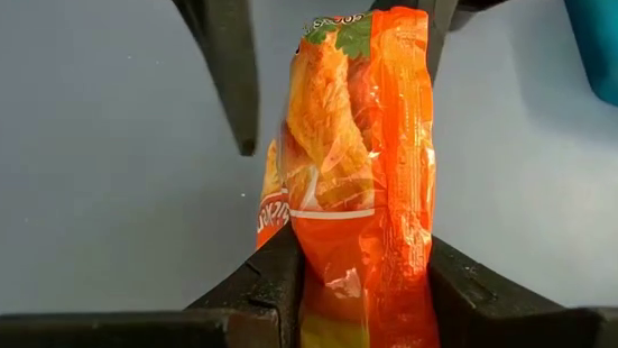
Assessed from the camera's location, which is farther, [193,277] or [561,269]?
[561,269]

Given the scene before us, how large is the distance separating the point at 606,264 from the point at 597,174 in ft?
0.264

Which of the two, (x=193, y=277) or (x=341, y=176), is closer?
(x=341, y=176)

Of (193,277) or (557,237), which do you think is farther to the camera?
(557,237)

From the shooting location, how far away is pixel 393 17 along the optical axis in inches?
3.52

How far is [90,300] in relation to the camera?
168 mm

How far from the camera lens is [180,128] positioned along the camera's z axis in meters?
0.214

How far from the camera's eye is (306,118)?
0.280 feet

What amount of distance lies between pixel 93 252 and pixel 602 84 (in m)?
0.431

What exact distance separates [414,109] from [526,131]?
0.267 metres

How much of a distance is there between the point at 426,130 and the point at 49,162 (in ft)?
0.619

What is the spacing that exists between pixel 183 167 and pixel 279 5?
0.496 feet

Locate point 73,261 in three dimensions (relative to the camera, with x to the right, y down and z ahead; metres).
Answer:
(-0.109, 0.040, 0.172)

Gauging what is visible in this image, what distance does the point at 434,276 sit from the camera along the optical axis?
0.245 feet

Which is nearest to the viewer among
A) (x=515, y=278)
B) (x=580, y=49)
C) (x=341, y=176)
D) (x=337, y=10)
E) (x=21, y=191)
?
(x=341, y=176)

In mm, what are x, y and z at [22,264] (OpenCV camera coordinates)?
(-127, 40, 166)

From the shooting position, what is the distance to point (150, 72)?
22.3cm

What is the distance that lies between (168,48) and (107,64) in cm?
3.7

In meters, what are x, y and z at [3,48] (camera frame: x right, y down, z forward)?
(-0.166, -0.068, 0.205)

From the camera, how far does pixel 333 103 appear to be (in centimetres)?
8.2

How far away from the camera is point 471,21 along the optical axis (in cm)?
33.8

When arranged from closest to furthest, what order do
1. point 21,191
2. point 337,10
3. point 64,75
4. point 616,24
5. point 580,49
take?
point 21,191
point 64,75
point 337,10
point 616,24
point 580,49

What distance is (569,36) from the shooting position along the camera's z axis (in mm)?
376
